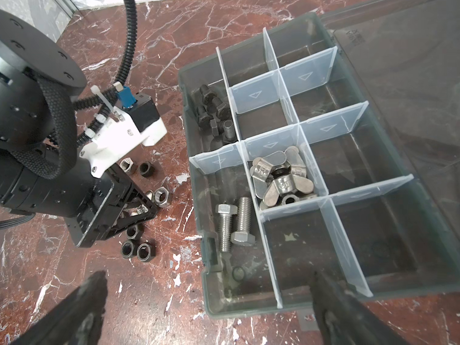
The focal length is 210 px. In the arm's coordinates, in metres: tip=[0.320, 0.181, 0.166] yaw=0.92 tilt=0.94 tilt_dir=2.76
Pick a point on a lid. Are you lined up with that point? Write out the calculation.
Lid: pixel (442, 91)
Going straight down, the gripper lands at: (251, 271)
Error right in the image ≈ 0.228 m
Error up in the image ≈ 0.170 m
Image right, in the arm's axes = (cos(yaw), sin(yaw)) = (cos(0.92), sin(0.92)) = (0.606, 0.796)
Image up, in the arm's axes = (-sin(yaw), cos(yaw)) = (-0.796, 0.606)
Move = error right × image right + error up × image up = 0.228 × (0.606, 0.796) + 0.170 × (-0.796, 0.606) = (0.003, 0.285) m
New position = tip + move = (0.320, 0.181) + (0.003, 0.285) = (0.323, 0.466) m
Distance to move = √(0.003² + 0.285²) = 0.285 m
Lined up (within 0.02 m)? 0.285 ≥ 0.02, so no
